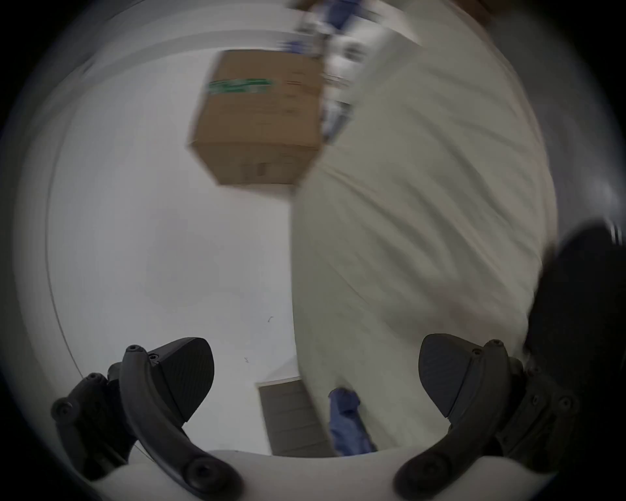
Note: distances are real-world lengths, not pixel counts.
line length the point at (457, 234) to the point at (290, 311) = 125 centimeters.
nearer to lens (the point at (174, 254) / the point at (457, 234)) = The point at (457, 234).
farther object (the point at (169, 174) | the point at (292, 339)) = The point at (292, 339).
true distance the point at (337, 370) to the point at (292, 339) = 85 centimeters.
